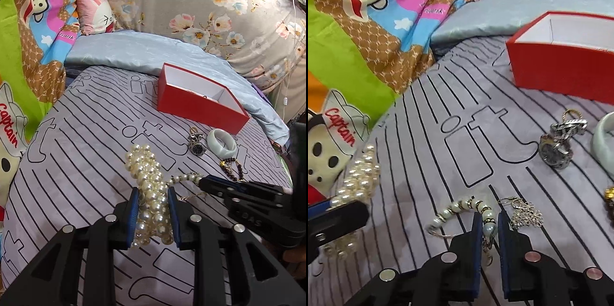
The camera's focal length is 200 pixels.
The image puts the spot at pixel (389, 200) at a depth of 207 millimetres.
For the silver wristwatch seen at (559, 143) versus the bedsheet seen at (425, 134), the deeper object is the bedsheet.
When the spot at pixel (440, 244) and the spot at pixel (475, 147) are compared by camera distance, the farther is the spot at pixel (475, 147).
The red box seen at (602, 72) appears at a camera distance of 151 millimetres.
